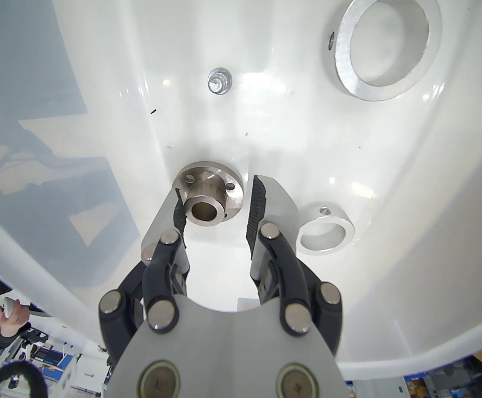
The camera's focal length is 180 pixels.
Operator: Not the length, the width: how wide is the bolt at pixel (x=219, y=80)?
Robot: 1.3 centimeters wide.
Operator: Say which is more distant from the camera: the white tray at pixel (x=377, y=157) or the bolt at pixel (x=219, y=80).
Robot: Farther: the white tray
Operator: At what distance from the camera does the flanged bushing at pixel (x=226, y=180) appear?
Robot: 12.7 centimeters, roughly.
